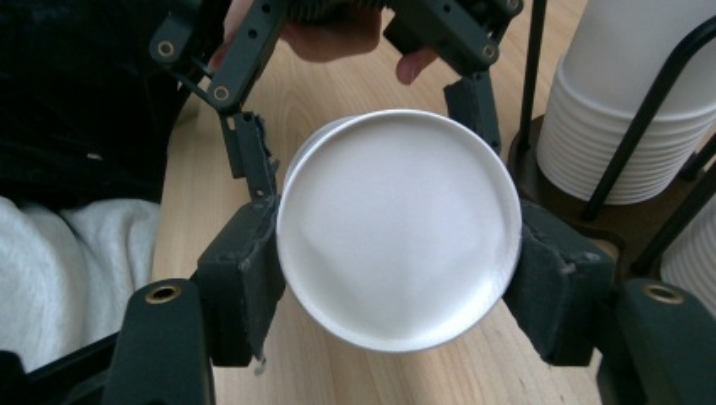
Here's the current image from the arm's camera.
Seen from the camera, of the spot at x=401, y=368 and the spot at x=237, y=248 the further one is the spot at x=401, y=368.
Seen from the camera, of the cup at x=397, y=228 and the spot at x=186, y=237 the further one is the spot at x=186, y=237.
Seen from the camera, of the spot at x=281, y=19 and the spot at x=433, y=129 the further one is the spot at x=281, y=19.
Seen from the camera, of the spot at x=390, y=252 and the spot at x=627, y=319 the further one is the spot at x=390, y=252.
